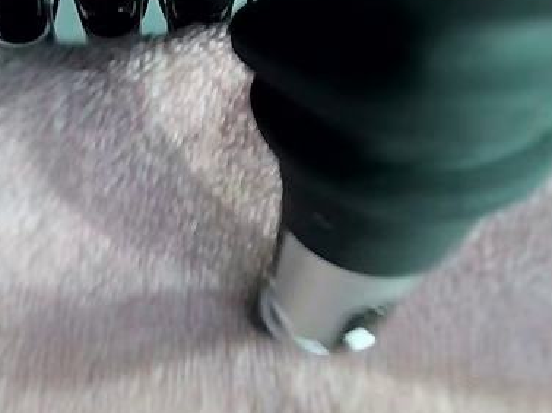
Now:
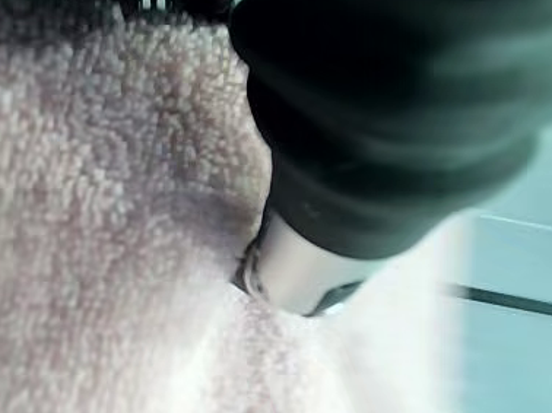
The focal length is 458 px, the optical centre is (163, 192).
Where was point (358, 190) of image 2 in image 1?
on the gripper
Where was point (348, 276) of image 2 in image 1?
on the gripper
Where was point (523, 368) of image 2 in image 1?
out of view
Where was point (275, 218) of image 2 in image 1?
on the gripper
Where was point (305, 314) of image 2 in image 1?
on the gripper
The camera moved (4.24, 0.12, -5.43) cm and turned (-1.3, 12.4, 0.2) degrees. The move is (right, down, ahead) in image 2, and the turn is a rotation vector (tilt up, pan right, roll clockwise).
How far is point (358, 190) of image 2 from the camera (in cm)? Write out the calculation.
Same point in image 1: it moves with the camera, so can't triangulate
Depth ≈ 6.7 cm
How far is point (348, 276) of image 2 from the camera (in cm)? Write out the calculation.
Same point in image 1: it moves with the camera, so can't triangulate
Depth ≈ 9.3 cm
